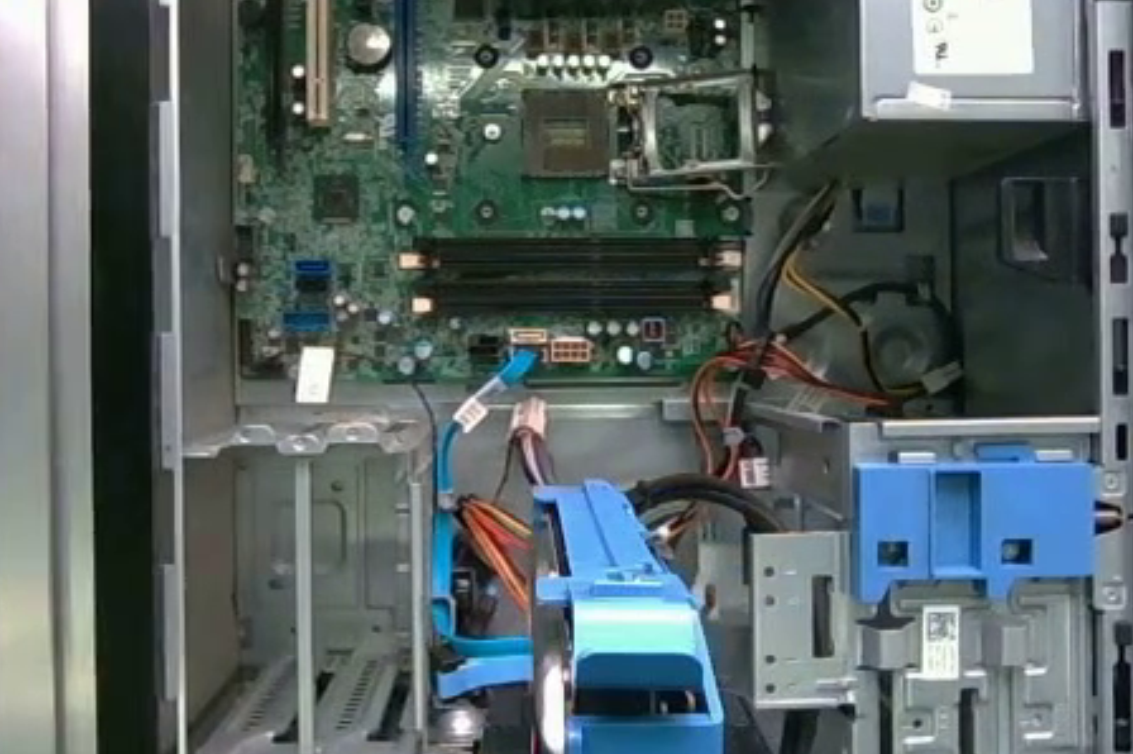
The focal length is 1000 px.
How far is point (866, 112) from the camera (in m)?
0.349
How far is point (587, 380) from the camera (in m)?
0.489
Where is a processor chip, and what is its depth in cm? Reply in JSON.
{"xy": [567, 122], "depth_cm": 48.3}
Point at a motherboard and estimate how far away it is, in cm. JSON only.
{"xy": [499, 102], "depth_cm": 48.3}
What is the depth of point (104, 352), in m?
0.321
